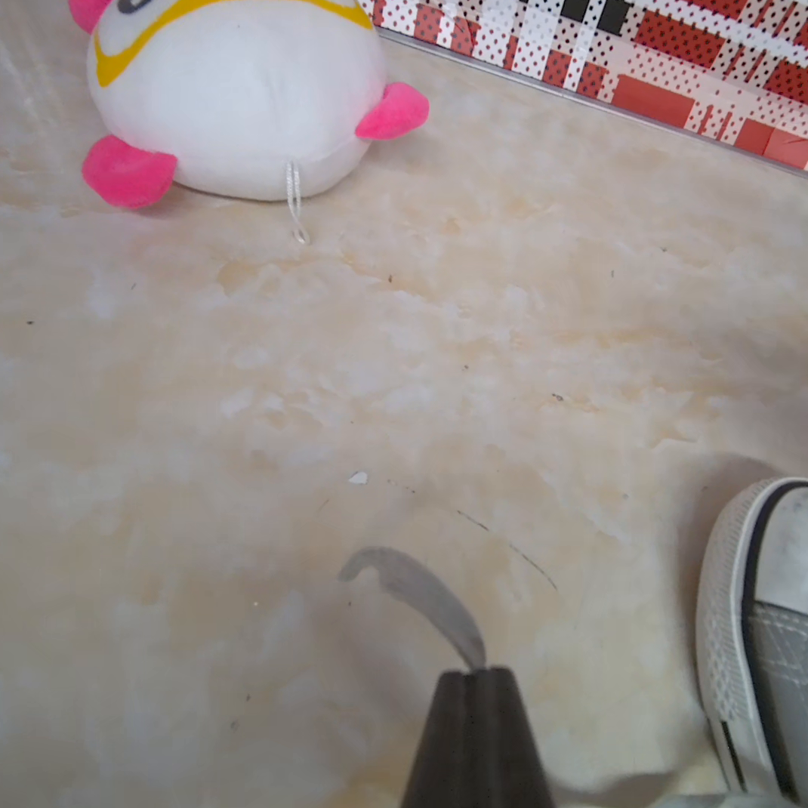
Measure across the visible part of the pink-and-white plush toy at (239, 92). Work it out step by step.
Real size ≈ 13.7 cm
Opposite edges: (90, 92), (417, 92)
Size in pixels = 417 - 90 = 327 px
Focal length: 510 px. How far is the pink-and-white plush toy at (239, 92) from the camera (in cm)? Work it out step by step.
Depth = focal length · real size / size in pixels = 510 · 13.7 / 327 = 21.4 cm
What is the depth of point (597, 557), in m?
0.207
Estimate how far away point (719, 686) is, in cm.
17.5
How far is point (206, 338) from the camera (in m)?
0.215
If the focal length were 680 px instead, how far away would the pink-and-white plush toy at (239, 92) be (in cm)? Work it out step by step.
Depth = focal length · real size / size in pixels = 680 · 13.7 / 327 = 28.5 cm
